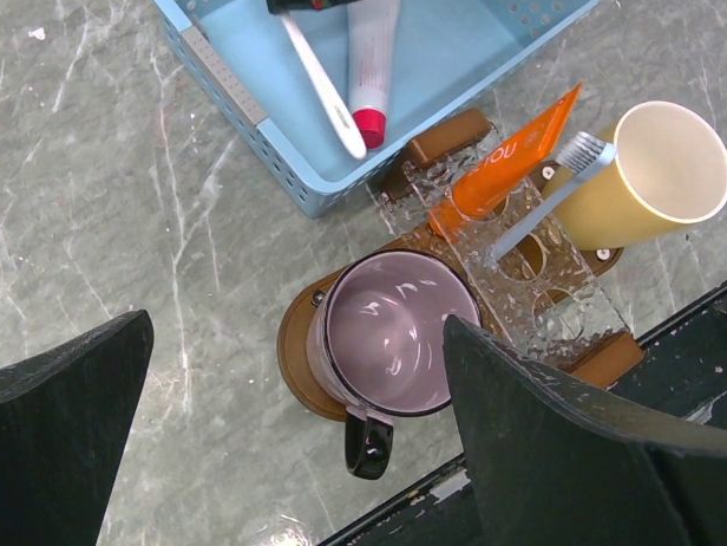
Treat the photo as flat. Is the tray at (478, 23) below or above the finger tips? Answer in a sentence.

The tray at (478, 23) appears above the finger tips in the photo.

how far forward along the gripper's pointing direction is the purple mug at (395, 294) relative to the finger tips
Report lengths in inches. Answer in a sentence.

The forward distance from the fingertips along the gripper's pointing direction to the purple mug at (395, 294) is 4.6 in.

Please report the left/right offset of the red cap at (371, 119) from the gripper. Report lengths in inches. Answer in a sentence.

In the left-right direction, the red cap at (371, 119) is displaced from the claw by 1.8 in right.

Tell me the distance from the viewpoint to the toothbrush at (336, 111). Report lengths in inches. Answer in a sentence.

The toothbrush at (336, 111) has a depth from the camera of 14.6 in.

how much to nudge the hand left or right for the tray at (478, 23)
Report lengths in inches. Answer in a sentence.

Laterally, the tray at (478, 23) lies away from the gripper tips by 6.0 in right.

